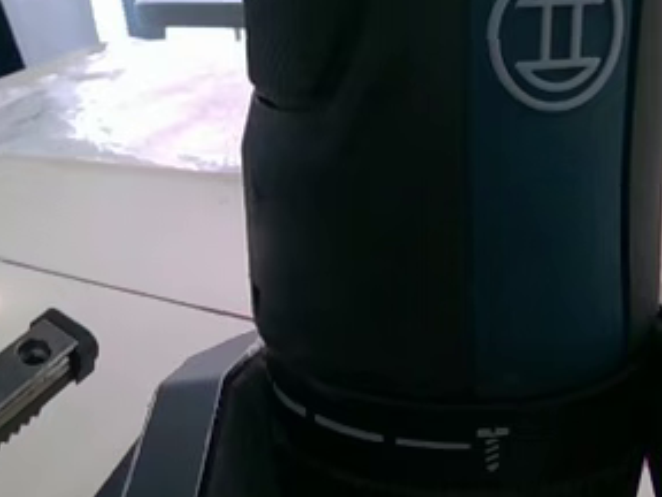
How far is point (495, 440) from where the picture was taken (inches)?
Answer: 3.0 inches.
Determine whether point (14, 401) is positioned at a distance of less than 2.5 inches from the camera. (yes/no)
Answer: No.
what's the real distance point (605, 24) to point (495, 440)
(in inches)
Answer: 1.4 inches.
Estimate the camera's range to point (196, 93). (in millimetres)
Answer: 624 millimetres.
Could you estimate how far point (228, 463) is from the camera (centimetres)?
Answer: 7.5 centimetres.
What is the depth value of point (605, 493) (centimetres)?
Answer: 8.3 centimetres.
